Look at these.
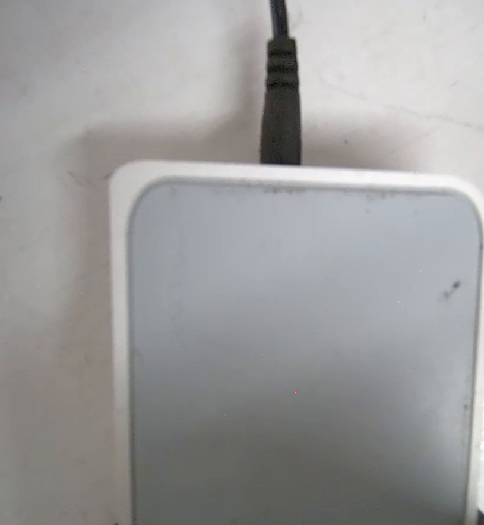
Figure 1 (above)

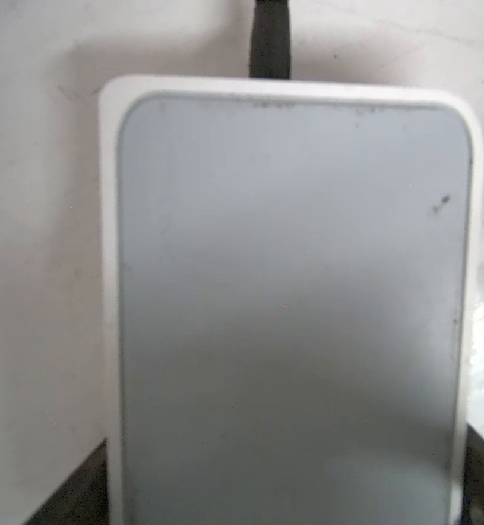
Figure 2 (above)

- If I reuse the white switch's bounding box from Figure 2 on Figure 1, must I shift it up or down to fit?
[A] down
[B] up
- A
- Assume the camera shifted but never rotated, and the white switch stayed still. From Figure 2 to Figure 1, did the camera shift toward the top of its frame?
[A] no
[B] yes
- B
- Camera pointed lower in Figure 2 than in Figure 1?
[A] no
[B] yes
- B
